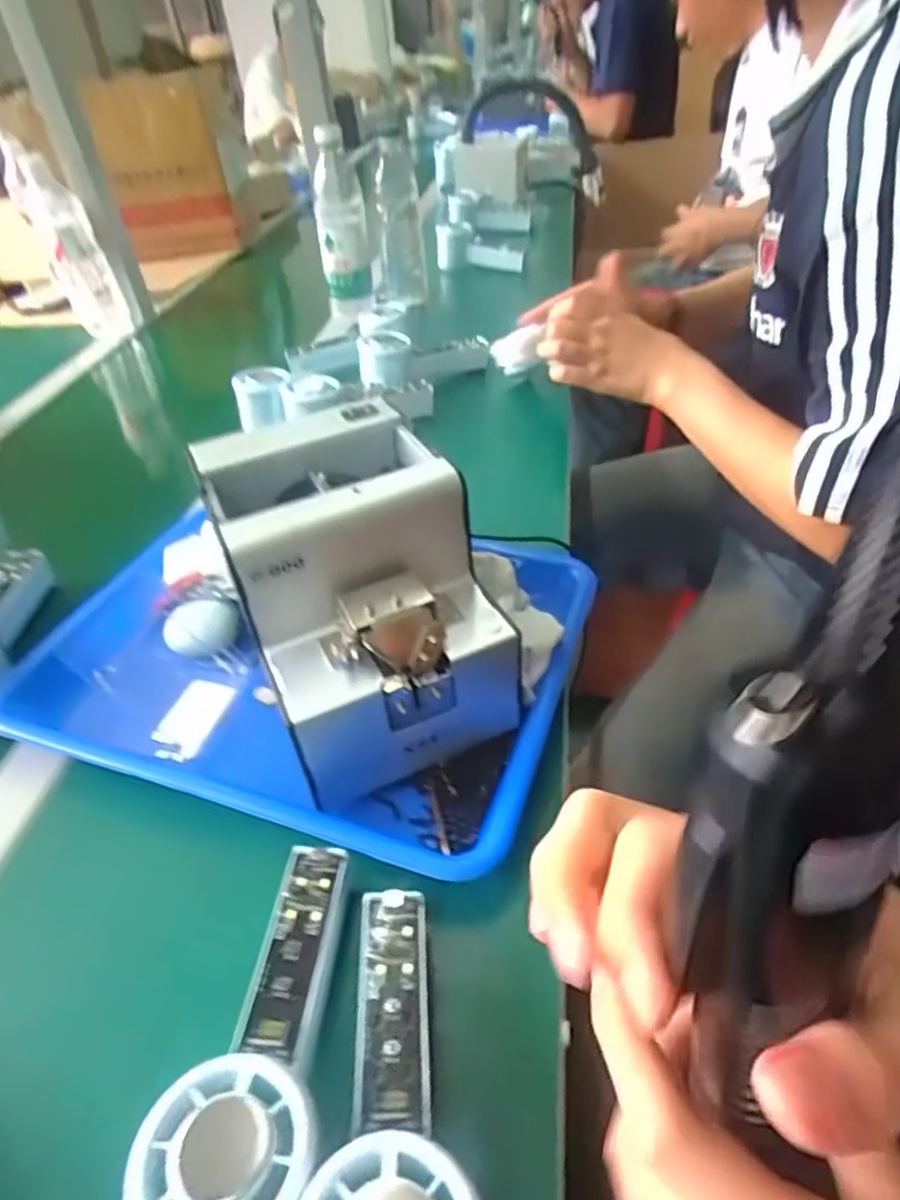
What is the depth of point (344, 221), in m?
0.852
